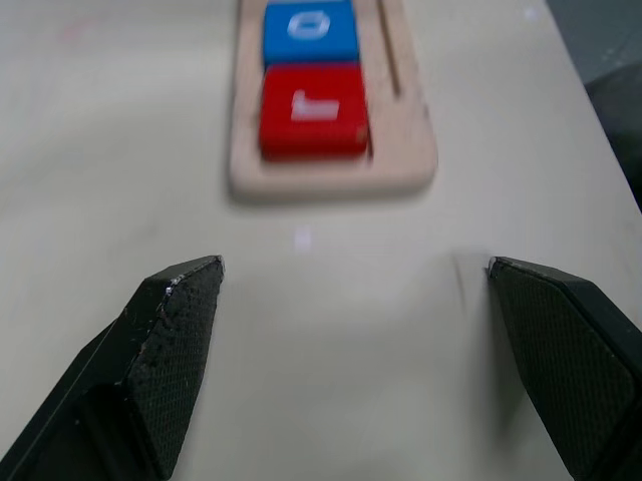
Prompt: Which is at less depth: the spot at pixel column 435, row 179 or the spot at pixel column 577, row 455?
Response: The spot at pixel column 577, row 455 is closest.

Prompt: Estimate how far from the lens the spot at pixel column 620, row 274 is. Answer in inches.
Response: Depth: 4.5 inches.

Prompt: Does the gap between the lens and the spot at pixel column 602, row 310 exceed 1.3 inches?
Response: yes

